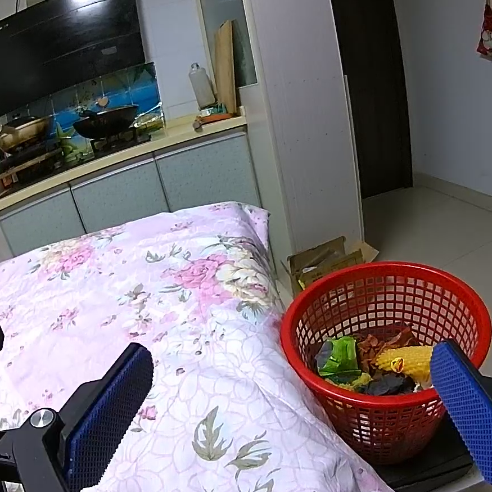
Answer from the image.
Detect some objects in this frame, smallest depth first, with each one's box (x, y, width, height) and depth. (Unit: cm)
- yellow corn toy: [375, 346, 58, 39], 31.3 cm
- red plastic basket: [281, 262, 210, 202], 37.9 cm
- black wok: [73, 105, 66, 34], 123.6 cm
- wooden cutting board: [214, 20, 23, 95], 126.1 cm
- cardboard box: [288, 236, 90, 59], 132.4 cm

